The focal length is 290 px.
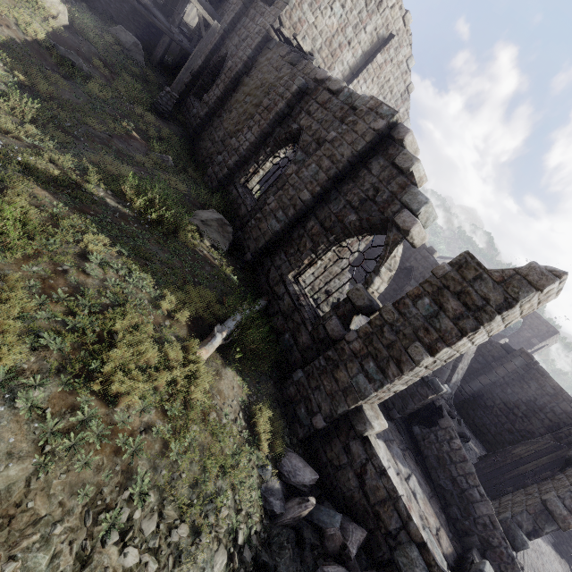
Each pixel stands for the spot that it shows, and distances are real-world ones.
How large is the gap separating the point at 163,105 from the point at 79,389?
48.9 ft

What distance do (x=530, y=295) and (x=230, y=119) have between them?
13.7 metres

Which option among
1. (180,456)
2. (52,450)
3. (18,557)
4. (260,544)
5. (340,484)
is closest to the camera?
(18,557)

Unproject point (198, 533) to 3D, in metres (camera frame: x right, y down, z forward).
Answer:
(-1.17, 3.31, 3.83)

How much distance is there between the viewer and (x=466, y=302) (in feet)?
17.4

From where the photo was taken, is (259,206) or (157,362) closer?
(157,362)

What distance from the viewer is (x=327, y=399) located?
6367mm

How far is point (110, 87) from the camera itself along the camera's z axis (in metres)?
12.3

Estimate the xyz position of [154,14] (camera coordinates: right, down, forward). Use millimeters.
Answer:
(-7541, -15516, 16359)

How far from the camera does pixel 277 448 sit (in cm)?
566

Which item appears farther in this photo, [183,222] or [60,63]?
[60,63]

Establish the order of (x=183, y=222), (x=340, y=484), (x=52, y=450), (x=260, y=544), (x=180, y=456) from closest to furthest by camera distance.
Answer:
(x=52, y=450) < (x=180, y=456) < (x=260, y=544) < (x=340, y=484) < (x=183, y=222)

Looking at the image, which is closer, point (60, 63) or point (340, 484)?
point (340, 484)

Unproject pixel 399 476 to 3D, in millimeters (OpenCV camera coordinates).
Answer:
(3145, 5267, 7895)

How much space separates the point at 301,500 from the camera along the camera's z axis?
4.94 meters

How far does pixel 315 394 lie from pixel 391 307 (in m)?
2.61

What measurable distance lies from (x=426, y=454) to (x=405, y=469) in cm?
168

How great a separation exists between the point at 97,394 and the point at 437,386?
956 cm

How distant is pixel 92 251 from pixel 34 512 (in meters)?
3.79

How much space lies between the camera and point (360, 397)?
5.90m

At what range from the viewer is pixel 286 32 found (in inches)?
481

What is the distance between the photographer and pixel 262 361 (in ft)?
21.9

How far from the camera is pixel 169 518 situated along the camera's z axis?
3629 millimetres
